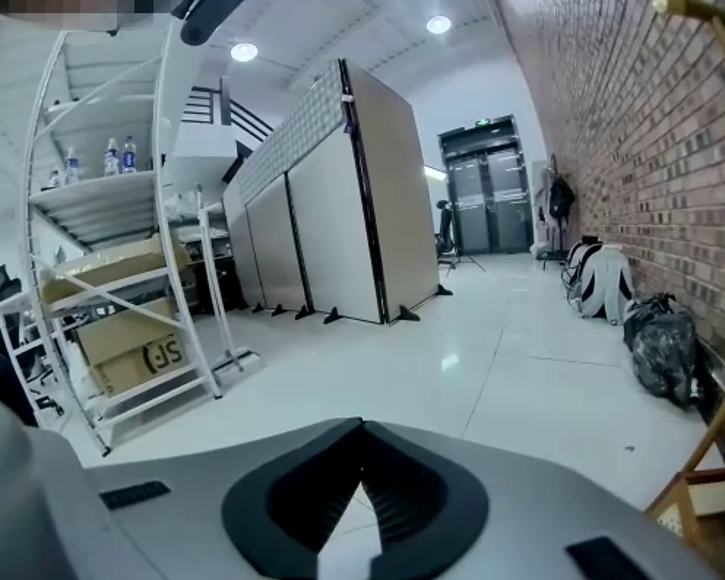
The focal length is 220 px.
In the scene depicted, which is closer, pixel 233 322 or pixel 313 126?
pixel 313 126

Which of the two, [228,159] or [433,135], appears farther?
[433,135]

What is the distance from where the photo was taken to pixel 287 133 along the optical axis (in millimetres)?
1596

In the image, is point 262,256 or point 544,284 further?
point 262,256

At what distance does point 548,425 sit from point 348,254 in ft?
4.308

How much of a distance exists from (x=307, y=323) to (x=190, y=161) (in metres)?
3.220

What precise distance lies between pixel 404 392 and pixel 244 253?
271.3cm

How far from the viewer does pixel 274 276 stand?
227.6 centimetres

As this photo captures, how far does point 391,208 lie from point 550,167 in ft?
8.751

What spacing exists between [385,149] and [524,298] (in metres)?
1.434

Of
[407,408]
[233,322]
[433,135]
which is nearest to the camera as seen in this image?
[407,408]

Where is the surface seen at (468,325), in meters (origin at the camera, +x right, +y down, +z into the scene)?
(0.599, 0.192, 1.157)

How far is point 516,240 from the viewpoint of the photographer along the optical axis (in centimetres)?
441.5

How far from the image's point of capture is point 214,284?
0.859 m

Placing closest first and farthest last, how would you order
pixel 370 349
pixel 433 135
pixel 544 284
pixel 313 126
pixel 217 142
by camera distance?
pixel 370 349 < pixel 313 126 < pixel 544 284 < pixel 217 142 < pixel 433 135

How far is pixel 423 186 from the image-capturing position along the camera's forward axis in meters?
1.722

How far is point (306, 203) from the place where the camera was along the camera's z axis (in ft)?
5.385

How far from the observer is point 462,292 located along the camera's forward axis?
6.090 ft

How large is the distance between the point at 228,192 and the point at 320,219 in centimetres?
205.6

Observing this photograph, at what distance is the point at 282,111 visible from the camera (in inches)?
181.71

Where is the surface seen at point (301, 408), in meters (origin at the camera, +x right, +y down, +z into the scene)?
(-0.215, 0.413, 0.693)

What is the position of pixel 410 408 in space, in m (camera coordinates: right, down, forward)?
(0.148, 0.367, 0.618)

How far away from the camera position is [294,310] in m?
2.150
